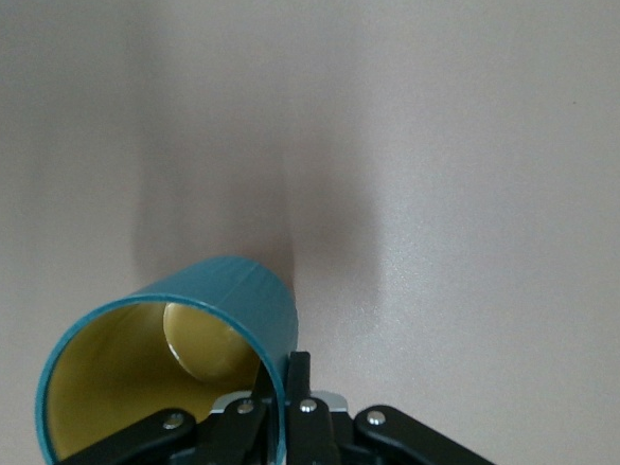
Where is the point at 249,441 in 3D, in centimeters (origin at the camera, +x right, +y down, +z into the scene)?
(-1.5, 5.2, 10.2)

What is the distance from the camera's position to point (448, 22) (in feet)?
0.730

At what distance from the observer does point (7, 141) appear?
23.9cm

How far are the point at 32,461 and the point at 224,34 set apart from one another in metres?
0.279

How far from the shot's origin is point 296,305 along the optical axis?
9.32 inches

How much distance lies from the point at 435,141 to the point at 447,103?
2.2 centimetres

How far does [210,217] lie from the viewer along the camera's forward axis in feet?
0.774

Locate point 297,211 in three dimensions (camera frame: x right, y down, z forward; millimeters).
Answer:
(-7, -12, 233)

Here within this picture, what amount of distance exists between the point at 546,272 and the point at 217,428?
20.0 centimetres

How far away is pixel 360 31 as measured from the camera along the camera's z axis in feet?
0.739

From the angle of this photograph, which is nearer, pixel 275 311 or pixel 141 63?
pixel 275 311

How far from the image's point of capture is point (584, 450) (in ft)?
0.770

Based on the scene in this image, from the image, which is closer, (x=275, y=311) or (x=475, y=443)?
(x=275, y=311)

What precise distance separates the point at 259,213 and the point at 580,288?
0.187 m

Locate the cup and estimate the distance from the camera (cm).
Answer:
[183,336], 21.3 cm

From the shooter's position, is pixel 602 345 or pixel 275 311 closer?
pixel 275 311

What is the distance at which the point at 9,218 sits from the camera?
0.793 feet

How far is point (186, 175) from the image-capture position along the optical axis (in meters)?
0.235
